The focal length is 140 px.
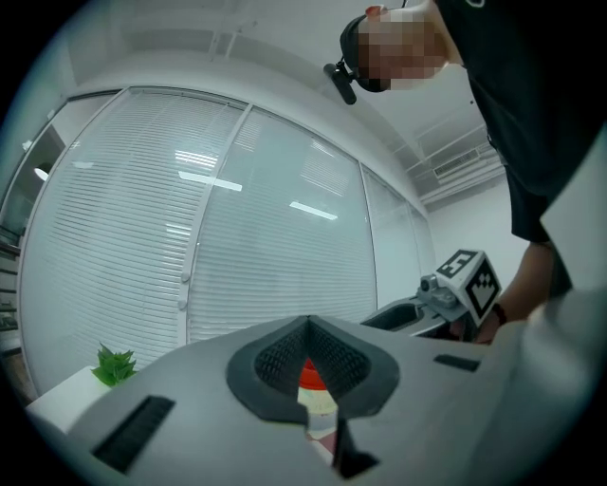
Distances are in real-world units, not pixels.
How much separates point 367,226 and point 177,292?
1234 millimetres

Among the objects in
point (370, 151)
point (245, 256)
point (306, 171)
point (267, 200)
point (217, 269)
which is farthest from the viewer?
point (370, 151)

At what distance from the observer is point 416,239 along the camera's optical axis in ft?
5.570

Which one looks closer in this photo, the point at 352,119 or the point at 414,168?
the point at 352,119

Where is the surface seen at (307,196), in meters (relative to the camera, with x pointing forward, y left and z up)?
(0.852, -0.017, 0.296)

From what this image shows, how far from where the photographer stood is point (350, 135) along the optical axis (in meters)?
1.444

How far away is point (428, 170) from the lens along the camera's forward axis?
2.254 m

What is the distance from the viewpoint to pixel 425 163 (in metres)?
2.144

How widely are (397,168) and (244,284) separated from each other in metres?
2.789

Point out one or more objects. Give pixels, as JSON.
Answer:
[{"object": "red container", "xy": [311, 374]}]

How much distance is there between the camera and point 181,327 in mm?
382

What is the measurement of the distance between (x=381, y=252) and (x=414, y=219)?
128.4 cm

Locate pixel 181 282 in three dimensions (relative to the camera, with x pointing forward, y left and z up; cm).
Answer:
(43.0, 46.2, -14.4)

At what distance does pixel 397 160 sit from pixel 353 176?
6.355ft

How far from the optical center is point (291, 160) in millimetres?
863

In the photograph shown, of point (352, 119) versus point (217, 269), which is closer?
point (217, 269)

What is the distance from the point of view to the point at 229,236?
57.2 centimetres

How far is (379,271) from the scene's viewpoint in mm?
1063
